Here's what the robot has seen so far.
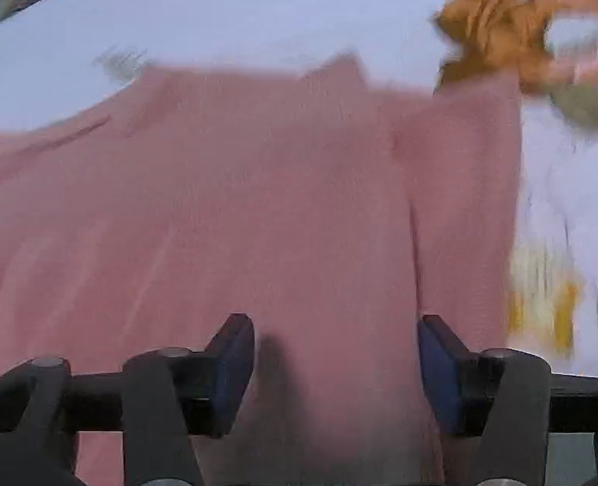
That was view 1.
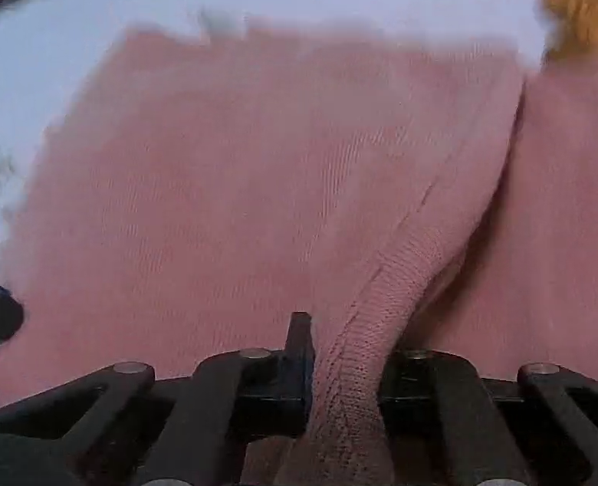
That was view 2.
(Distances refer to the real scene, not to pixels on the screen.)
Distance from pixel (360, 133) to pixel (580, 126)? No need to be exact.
about 3 inches
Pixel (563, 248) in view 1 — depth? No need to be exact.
about 7 inches
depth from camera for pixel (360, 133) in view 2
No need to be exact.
about 8 inches
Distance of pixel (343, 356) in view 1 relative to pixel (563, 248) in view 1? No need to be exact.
about 3 inches
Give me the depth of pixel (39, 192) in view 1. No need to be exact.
about 12 inches
